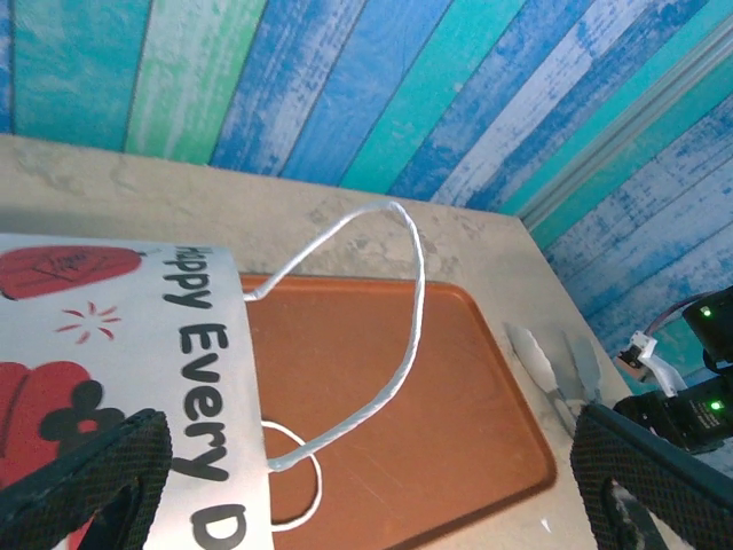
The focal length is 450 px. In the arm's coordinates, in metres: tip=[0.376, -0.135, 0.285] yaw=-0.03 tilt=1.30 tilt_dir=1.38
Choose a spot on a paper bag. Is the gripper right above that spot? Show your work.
Paper bag: pixel (103, 344)
Spot straight below the gripper: (231, 544)
Offset right in the image ≈ -0.067 m
Offset up in the image ≈ 0.060 m
Image right, in the arm's axes = (cos(yaw), sin(yaw)) = (cos(-0.03), sin(-0.03)) = (1.000, -0.030)
Image up, in the arm's axes = (-sin(yaw), cos(yaw)) = (0.030, 1.000)
Move = offset right * image right + offset up * image up = -0.067 * (1.000, -0.030) + 0.060 * (0.030, 1.000) = (-0.065, 0.062) m
Target = tip + move = (0.376, -0.135) + (-0.065, 0.062) = (0.311, -0.073) m
Length of the move = sqrt((-0.065)^2 + 0.062^2) = 0.090 m
Lined up (within 0.02 m)? 0.090 >= 0.02, so no
